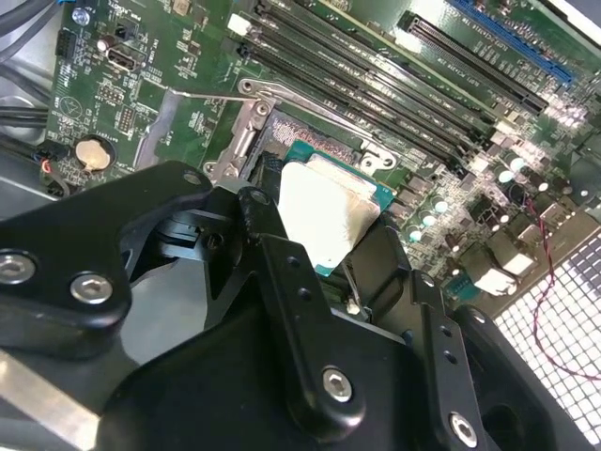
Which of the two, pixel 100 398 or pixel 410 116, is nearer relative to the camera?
pixel 100 398

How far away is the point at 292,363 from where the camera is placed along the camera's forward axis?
63 mm

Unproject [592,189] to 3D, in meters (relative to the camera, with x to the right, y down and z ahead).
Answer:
(0.173, -0.020, 0.217)

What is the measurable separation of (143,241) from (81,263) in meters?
0.026

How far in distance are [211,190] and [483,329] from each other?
3.44 inches

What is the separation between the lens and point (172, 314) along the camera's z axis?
0.218 meters

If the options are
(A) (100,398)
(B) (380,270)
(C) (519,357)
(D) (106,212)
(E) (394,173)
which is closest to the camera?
(A) (100,398)

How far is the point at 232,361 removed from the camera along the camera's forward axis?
65 millimetres

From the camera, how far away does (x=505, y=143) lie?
0.215 meters

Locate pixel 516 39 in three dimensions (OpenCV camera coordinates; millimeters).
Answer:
(105, -88, 177)

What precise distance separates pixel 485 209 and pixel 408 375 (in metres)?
0.183

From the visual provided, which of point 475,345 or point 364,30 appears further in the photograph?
point 364,30

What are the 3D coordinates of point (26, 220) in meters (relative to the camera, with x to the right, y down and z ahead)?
(-0.048, -0.001, 0.065)

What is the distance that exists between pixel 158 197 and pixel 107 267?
0.090 ft

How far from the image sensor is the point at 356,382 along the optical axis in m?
0.064

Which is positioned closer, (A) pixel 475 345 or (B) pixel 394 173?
(A) pixel 475 345

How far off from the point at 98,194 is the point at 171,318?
15.2 cm

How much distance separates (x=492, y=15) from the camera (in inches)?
6.43

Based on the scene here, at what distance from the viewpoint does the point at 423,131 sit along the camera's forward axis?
0.215 meters

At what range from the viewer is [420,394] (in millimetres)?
75

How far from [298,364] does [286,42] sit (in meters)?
0.171

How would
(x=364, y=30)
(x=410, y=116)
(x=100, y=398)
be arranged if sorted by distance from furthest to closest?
1. (x=410, y=116)
2. (x=364, y=30)
3. (x=100, y=398)

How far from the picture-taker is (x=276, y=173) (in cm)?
13.3
